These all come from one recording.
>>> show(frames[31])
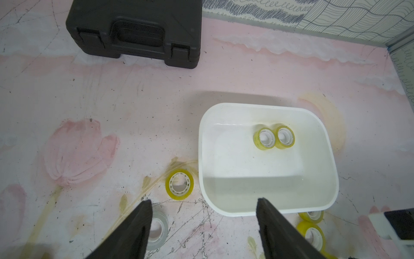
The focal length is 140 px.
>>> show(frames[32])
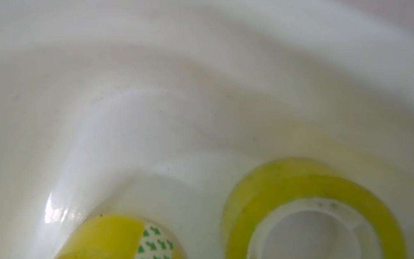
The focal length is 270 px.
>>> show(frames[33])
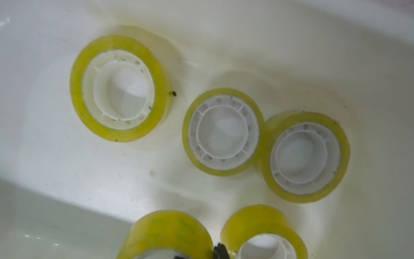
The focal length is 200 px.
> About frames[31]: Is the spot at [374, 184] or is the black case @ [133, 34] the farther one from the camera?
spot at [374, 184]
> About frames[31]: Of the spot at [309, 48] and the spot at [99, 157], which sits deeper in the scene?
spot at [309, 48]
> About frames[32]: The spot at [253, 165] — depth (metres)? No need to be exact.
0.10
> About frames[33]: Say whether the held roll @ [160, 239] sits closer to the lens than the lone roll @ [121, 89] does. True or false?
True.
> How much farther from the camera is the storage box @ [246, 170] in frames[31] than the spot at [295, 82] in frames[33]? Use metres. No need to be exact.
0.17
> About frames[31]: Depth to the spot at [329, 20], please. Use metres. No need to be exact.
0.44
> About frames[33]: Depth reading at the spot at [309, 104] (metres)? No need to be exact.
0.12
